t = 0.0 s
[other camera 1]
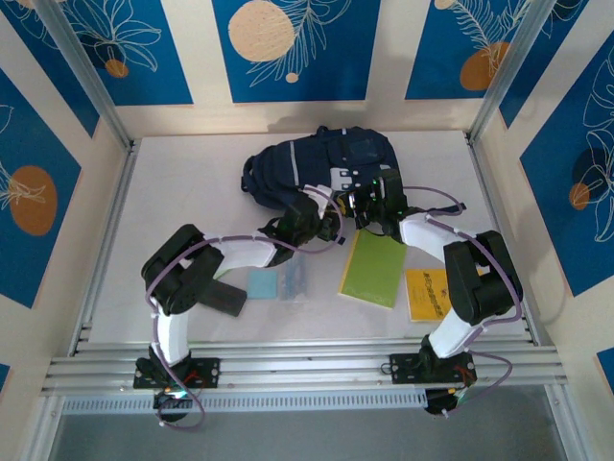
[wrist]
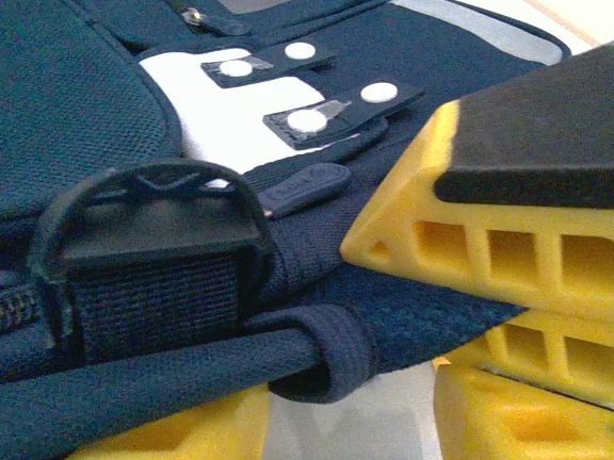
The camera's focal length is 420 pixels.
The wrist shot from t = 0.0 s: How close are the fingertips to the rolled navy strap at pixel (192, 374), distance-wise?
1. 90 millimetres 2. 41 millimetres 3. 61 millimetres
2. 41 millimetres
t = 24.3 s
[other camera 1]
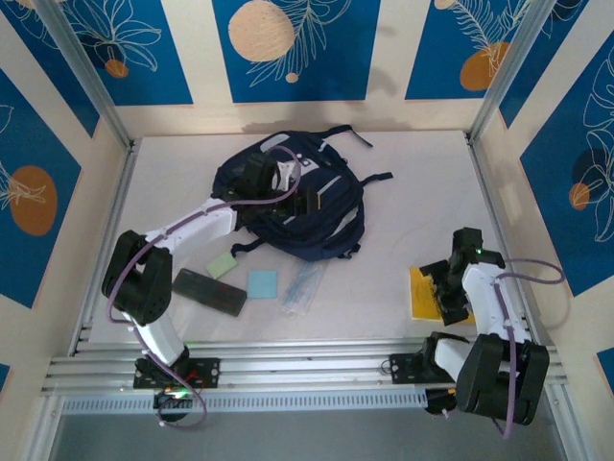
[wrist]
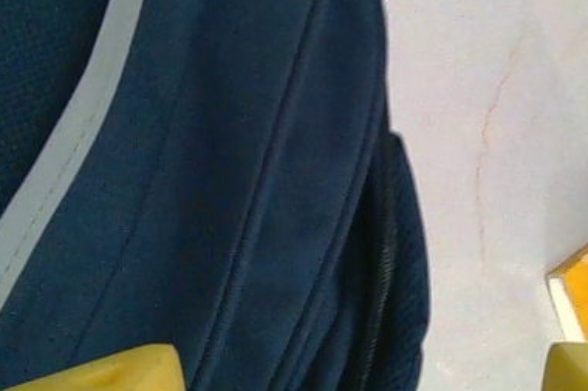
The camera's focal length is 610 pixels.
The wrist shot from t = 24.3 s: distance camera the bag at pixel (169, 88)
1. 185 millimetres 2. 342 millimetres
1. 185 millimetres
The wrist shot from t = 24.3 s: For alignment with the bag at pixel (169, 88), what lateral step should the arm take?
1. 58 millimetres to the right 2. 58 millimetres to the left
2. 58 millimetres to the left
